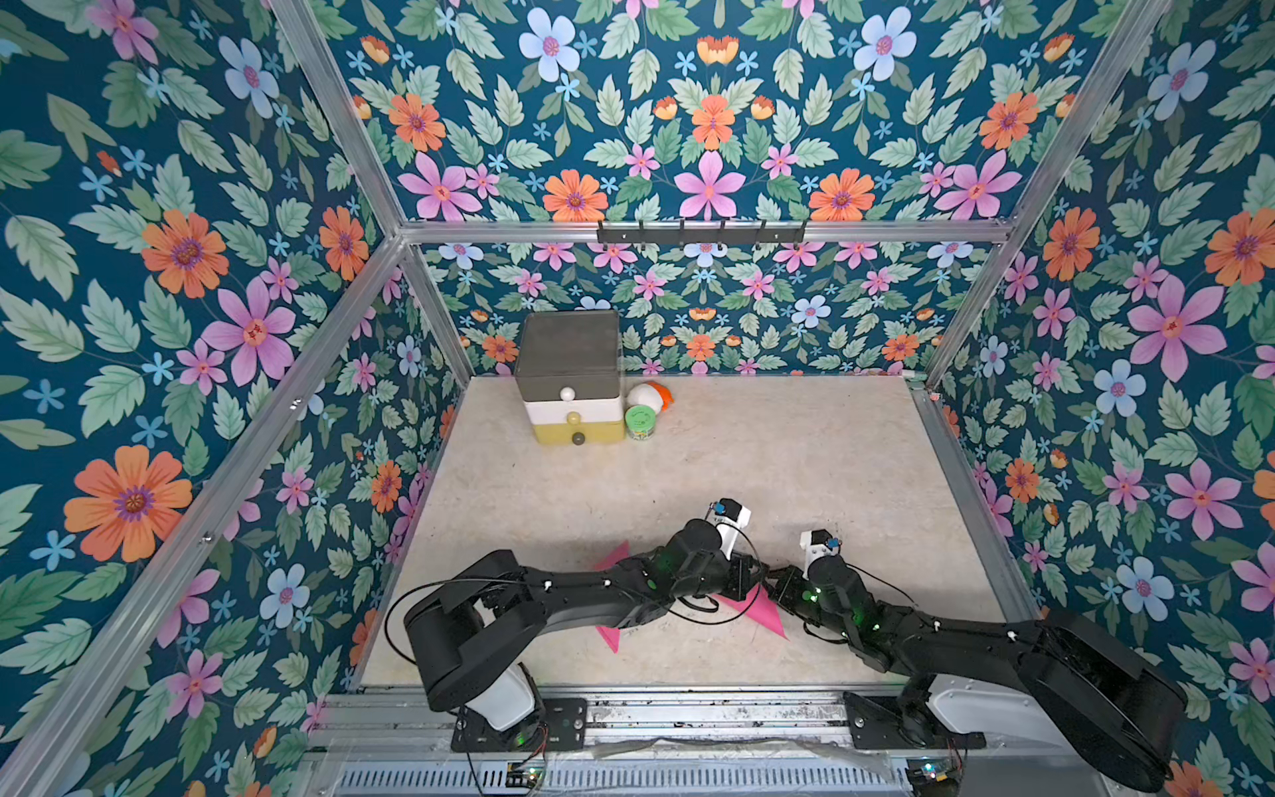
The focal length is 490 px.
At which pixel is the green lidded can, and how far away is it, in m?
(641, 421), 1.070 m
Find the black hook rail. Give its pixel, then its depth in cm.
(642, 236), 92.5 cm
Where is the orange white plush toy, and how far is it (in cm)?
(647, 392), 112.1 cm
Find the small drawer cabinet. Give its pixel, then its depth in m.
(569, 382), 0.932 m
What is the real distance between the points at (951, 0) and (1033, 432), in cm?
72.8
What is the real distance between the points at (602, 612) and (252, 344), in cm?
58.9
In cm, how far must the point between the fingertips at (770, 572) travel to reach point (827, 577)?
14.1
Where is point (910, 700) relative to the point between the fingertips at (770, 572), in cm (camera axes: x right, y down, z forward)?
15.8, 12.6, -15.0
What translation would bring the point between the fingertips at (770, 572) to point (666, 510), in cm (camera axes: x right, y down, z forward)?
-17.6, -6.8, 18.7
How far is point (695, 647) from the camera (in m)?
0.825
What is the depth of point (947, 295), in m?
1.087
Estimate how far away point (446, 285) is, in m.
1.058
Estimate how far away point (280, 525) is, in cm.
70.3
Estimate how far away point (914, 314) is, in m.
1.130
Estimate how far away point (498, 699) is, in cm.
56.7
